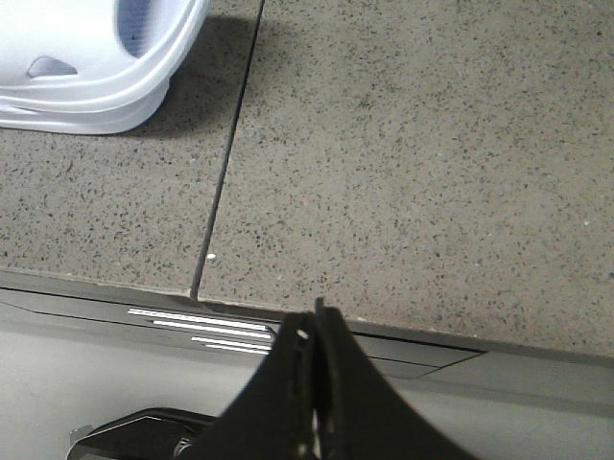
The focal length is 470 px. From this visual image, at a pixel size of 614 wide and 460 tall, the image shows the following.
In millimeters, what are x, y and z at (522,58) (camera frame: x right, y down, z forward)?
(146, -107, 319)

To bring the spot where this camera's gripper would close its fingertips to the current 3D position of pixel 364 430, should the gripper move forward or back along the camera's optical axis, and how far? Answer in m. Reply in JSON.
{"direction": "back", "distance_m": 0.050}

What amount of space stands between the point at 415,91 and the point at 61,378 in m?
1.04

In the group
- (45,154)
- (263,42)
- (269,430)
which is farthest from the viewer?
(263,42)

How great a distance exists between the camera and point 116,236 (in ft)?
0.95

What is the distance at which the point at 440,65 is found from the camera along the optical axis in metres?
0.32

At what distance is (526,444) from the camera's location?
0.91 metres

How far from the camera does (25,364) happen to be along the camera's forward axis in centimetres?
106.3

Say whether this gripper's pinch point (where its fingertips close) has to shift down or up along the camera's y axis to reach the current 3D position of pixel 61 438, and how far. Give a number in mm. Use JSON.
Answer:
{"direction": "down", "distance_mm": 432}

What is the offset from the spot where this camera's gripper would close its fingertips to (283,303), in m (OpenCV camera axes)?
(-0.015, 0.016, 0.152)

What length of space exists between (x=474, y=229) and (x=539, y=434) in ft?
2.72

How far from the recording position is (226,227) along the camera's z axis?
0.945 ft

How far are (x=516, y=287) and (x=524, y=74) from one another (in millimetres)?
145

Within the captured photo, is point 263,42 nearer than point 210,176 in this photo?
No

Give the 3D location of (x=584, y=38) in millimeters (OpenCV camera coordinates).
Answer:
(190, -122, 322)

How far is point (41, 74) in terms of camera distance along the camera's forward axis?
266mm

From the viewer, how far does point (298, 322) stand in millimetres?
106

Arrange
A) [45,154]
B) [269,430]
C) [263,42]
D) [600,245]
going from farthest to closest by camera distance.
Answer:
[263,42], [45,154], [600,245], [269,430]

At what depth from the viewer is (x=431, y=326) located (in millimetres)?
259

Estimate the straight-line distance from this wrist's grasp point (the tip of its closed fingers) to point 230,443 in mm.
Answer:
54

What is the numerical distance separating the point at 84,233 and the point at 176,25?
137 millimetres

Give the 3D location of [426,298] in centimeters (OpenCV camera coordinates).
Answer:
(6.8, 4.5, 26.5)

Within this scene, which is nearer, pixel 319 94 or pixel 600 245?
pixel 600 245

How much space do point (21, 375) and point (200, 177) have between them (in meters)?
1.01

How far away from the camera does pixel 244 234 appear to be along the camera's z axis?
28.6cm

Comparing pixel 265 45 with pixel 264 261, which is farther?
pixel 265 45

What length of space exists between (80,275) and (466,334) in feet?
0.74
